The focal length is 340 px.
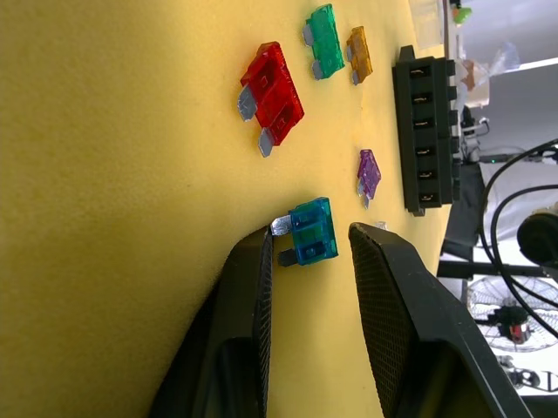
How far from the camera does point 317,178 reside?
0.113 meters

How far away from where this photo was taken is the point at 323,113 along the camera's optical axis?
4.68 inches

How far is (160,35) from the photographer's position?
0.199 ft

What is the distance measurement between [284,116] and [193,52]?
0.095 feet

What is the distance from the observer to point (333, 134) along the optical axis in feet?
0.413

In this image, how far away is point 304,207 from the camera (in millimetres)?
91

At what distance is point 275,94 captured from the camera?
3.30 inches

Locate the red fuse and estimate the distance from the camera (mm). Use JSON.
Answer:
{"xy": [272, 91], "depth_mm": 83}

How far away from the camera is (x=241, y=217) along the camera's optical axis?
0.260ft

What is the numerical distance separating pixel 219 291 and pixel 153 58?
0.145ft

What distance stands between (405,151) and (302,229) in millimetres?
158

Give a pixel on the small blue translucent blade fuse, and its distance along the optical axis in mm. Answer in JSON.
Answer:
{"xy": [311, 230], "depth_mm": 90}

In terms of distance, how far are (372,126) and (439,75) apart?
0.072 m

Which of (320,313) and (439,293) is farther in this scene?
(320,313)

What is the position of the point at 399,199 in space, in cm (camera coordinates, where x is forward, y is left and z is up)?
(22.1, -8.3, 0.1)

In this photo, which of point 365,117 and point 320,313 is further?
point 365,117

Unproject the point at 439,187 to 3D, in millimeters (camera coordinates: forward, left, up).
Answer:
(222, -111, 9)

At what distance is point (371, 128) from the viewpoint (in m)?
0.169

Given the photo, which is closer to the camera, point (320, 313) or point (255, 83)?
point (255, 83)
